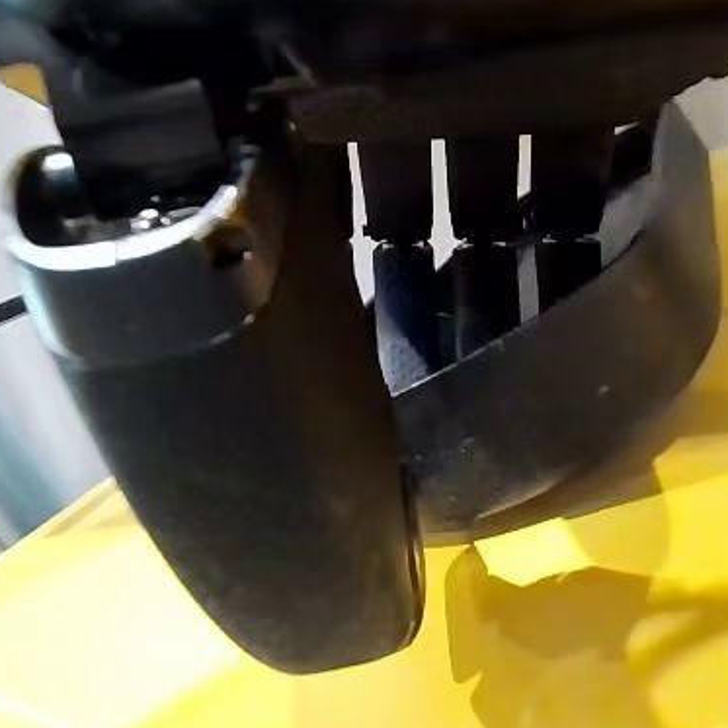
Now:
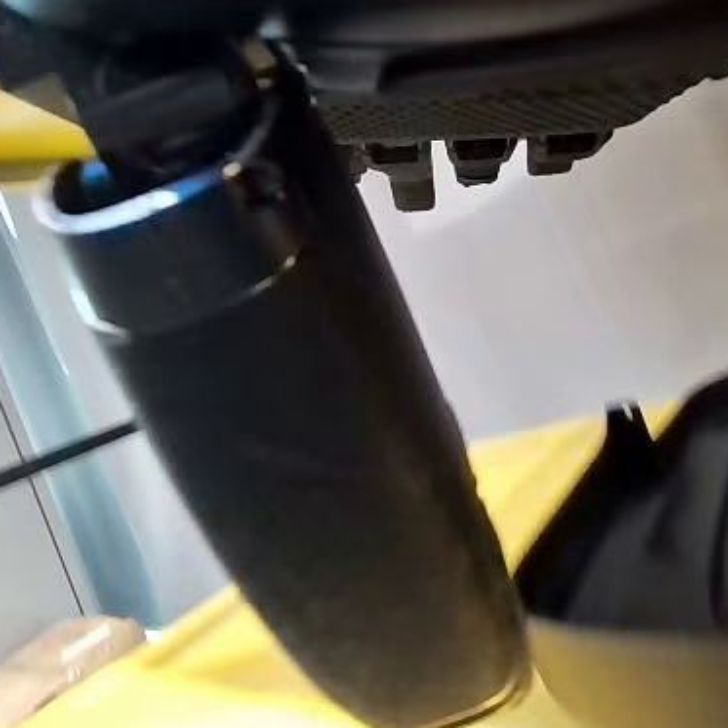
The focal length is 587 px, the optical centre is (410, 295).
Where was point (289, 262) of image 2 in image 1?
on the gripper
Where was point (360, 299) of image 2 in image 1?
on the gripper
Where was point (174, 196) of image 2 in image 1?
moved
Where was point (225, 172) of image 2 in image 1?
moved
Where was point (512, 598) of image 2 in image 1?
on the gripper
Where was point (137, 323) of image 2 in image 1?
on the gripper
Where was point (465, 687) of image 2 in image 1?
on the gripper
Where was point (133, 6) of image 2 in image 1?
on the gripper
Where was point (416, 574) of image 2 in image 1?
on the gripper
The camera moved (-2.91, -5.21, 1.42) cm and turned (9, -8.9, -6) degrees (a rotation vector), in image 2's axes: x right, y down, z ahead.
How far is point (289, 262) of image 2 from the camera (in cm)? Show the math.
Match in image 1: it moves with the camera, so can't triangulate
Estimated depth: about 6.1 cm
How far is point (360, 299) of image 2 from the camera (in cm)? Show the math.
Match in image 1: it moves with the camera, so can't triangulate
Estimated depth: about 6.7 cm
